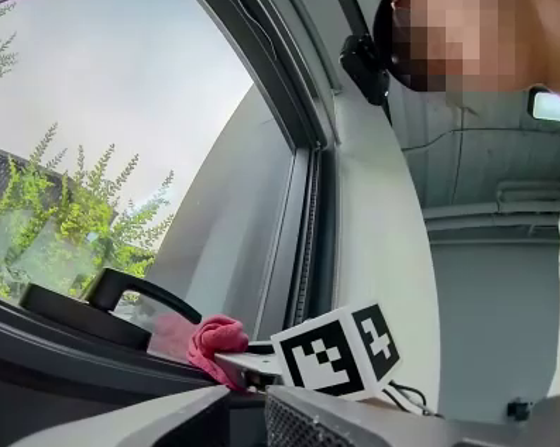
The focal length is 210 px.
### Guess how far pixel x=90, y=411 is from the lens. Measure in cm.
Depth: 6.7 centimeters.

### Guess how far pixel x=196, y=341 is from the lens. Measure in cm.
Depth: 21.5 centimeters.

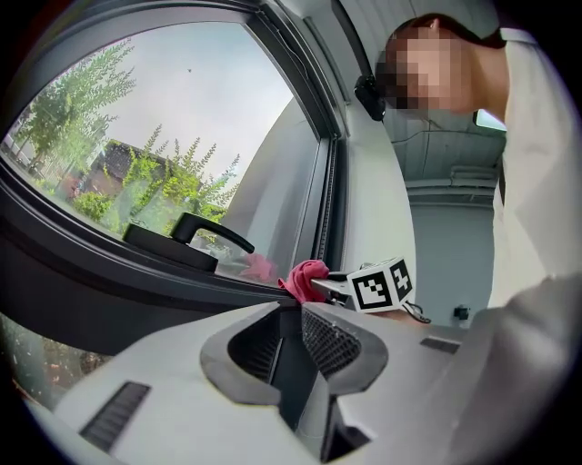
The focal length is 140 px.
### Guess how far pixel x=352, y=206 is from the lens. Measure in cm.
Depth: 47.9 centimeters.

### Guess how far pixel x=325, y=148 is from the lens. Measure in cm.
Depth: 57.1 centimeters.

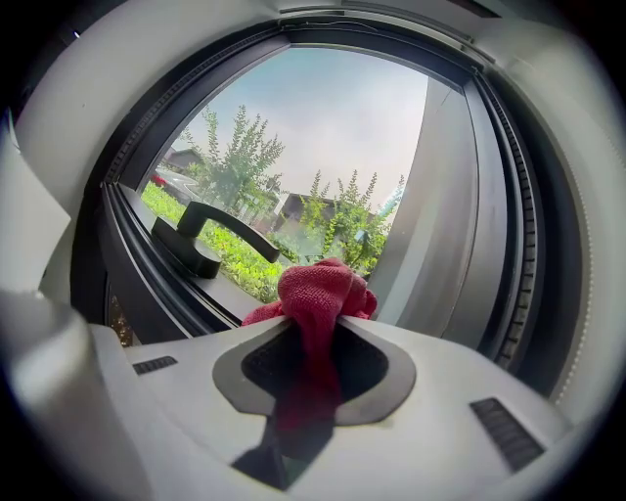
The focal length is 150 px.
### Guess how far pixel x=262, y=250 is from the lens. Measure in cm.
Depth: 11.9 centimeters.

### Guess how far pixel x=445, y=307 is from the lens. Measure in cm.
Depth: 14.7 centimeters.

